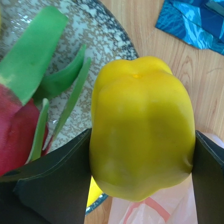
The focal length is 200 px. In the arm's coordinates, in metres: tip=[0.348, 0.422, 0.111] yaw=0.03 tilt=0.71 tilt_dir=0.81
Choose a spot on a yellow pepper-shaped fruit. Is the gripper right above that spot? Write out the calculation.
Yellow pepper-shaped fruit: at (141, 126)
Where the gripper would land: (140, 134)
Gap right in the image ≈ -0.016 m
Gap up in the image ≈ 0.024 m
Image right, in the arm's axes = (cos(yaw), sin(yaw)) = (cos(0.03), sin(0.03)) = (1.000, 0.030)
Image up, in the arm's axes = (-sin(yaw), cos(yaw)) = (-0.030, 1.000)
Move = gap right · image right + gap up · image up = -0.016 · (1.000, 0.030) + 0.024 · (-0.030, 1.000) = (-0.017, 0.024) m
New position = tip + move = (0.348, 0.422) + (-0.017, 0.024) = (0.331, 0.446) m
Length of the move = √((-0.017)² + 0.024²) = 0.029 m
Lined up (within 0.02 m)? 0.029 ≥ 0.02, so no
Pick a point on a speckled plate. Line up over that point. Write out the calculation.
Speckled plate: at (101, 30)
Where the gripper would land: (140, 134)
Gap right in the image ≈ 0.002 m
Gap up in the image ≈ 0.071 m
Image right, in the arm's axes = (cos(yaw), sin(yaw)) = (cos(0.03), sin(0.03)) = (1.000, 0.030)
Image up, in the arm's axes = (-sin(yaw), cos(yaw)) = (-0.030, 1.000)
Move = gap right · image right + gap up · image up = 0.002 · (1.000, 0.030) + 0.071 · (-0.030, 1.000) = (0.000, 0.071) m
New position = tip + move = (0.348, 0.422) + (0.000, 0.071) = (0.348, 0.493) m
Length of the move = √(0.000² + 0.071²) = 0.071 m
Lined up before moving (within 0.02 m)? 0.071 ≥ 0.02, so no
